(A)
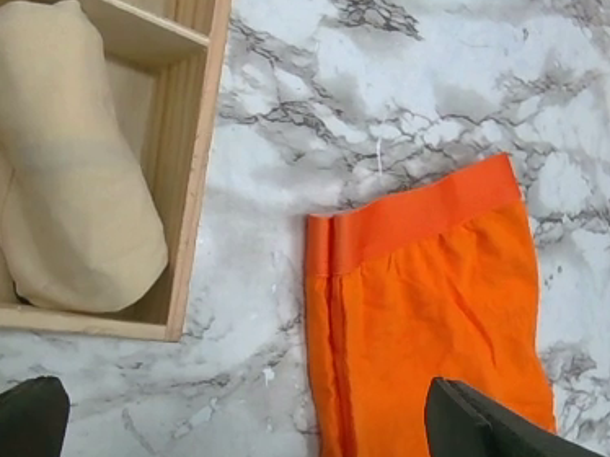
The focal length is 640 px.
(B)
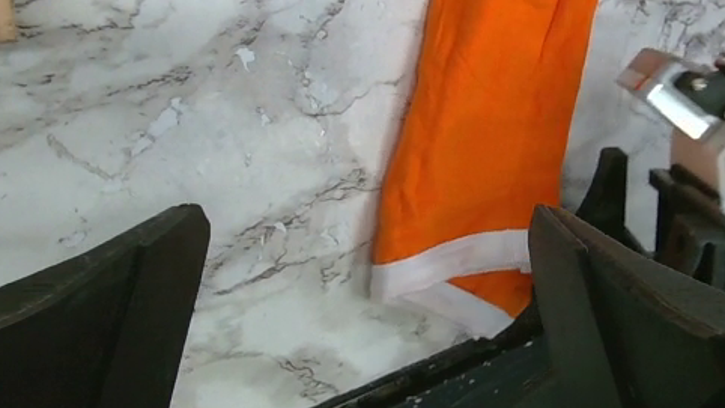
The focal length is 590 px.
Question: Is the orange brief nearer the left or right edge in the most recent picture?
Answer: right

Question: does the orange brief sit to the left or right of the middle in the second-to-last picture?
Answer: right

